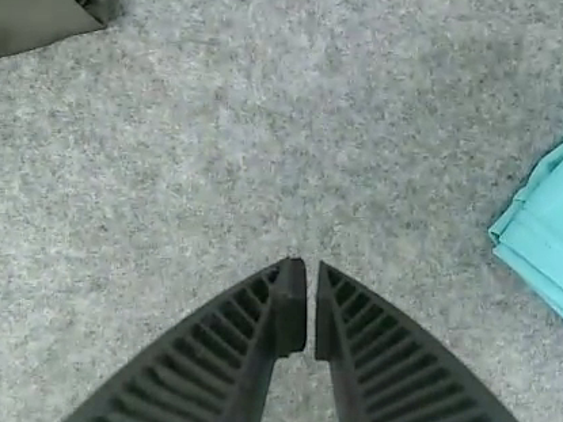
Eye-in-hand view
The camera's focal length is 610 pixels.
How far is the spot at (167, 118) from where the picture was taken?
27.8 centimeters.
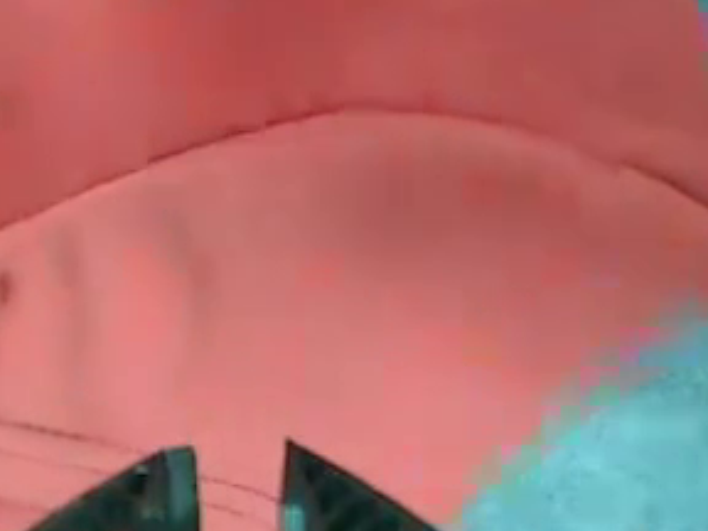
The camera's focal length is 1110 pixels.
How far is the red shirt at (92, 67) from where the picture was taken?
11.7 centimeters.
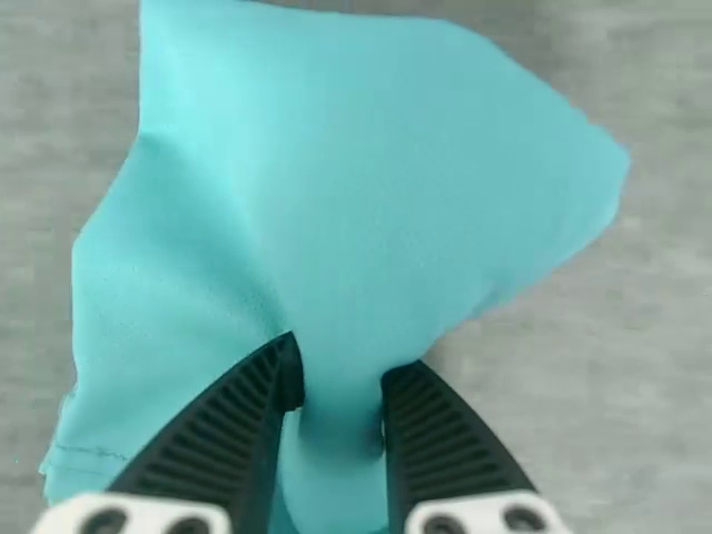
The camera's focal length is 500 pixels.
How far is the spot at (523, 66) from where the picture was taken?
18.4 centimeters.
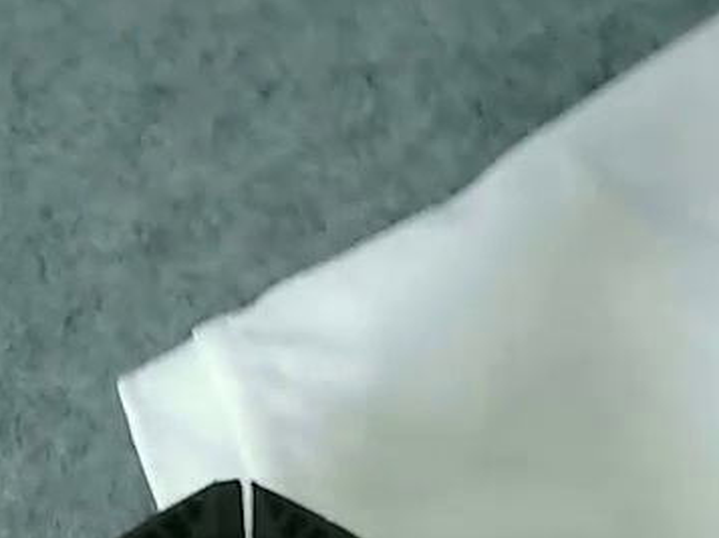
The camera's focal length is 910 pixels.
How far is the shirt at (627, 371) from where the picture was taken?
19.1 centimeters.
